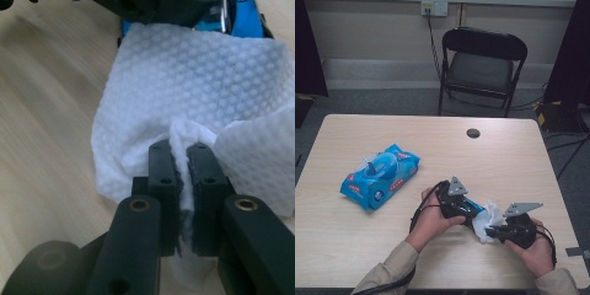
Prompt: From where this photo was taken, how far away is the white wipe at (237, 97)?
[a] 97 mm
[b] 46 mm
Response: a

Prompt: Tell me the distance from the viewpoint to the spot at pixel (175, 218).
[a] 52 mm
[b] 74 mm
[c] 107 mm
Response: b

Prompt: Nearer to camera: the spot at pixel (53, 237), or the spot at pixel (54, 134)?
[a] the spot at pixel (53, 237)
[b] the spot at pixel (54, 134)
Response: a

Prompt: How far from the camera would you say the spot at pixel (159, 90) is?
[a] 55 mm
[b] 30 mm
[c] 100 mm
[d] 16 mm
Response: c

Prompt: Estimate depth: the spot at pixel (28, 240).
[a] 58 mm
[b] 118 mm
[c] 239 mm
[d] 29 mm
Response: b

